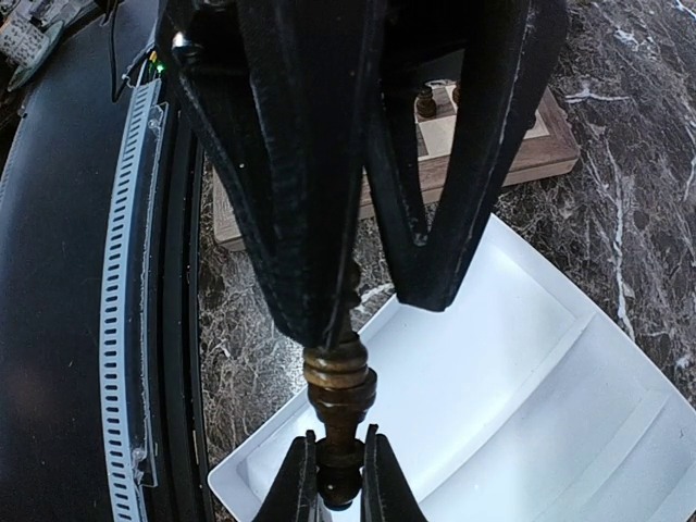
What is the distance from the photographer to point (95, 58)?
1.588 ft

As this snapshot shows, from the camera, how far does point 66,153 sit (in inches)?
16.50

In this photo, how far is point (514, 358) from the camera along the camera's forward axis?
0.22 meters

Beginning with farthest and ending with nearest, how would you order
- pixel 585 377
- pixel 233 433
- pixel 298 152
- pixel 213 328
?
pixel 213 328, pixel 233 433, pixel 585 377, pixel 298 152

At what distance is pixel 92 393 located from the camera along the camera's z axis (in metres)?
0.30

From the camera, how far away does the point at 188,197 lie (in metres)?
0.33

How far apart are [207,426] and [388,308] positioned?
0.17 meters

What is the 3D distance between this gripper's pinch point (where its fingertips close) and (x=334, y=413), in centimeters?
2.3

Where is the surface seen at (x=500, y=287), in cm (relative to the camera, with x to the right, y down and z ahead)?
(11.1, 1.8, 23.8)

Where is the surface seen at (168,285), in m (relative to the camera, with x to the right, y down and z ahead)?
(-0.153, 0.021, 0.311)

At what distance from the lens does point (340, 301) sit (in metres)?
0.07

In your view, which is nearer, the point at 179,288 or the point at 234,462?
the point at 234,462

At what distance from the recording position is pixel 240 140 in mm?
68

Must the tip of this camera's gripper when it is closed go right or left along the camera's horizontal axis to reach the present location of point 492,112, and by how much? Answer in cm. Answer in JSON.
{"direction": "right", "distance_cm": 2.8}

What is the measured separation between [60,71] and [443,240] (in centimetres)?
80.7

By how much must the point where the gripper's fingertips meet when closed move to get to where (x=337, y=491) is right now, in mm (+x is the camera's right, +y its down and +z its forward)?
(-1, 6, -12)

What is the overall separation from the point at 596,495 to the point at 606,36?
0.42 meters

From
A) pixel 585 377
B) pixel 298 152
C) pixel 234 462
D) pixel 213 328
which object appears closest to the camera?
pixel 298 152

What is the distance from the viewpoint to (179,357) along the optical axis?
289mm

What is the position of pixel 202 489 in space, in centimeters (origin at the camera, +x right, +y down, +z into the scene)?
(-11.1, 18.7, 25.4)

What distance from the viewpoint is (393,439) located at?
23.0 cm

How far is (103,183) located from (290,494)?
43.0 cm

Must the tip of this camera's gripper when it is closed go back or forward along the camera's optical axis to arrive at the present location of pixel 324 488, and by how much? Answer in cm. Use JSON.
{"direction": "back", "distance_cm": 2.6}

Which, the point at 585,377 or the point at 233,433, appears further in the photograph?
the point at 233,433

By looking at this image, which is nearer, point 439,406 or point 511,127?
point 511,127

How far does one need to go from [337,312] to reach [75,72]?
724mm

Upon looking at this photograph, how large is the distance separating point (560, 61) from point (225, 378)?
0.41 meters
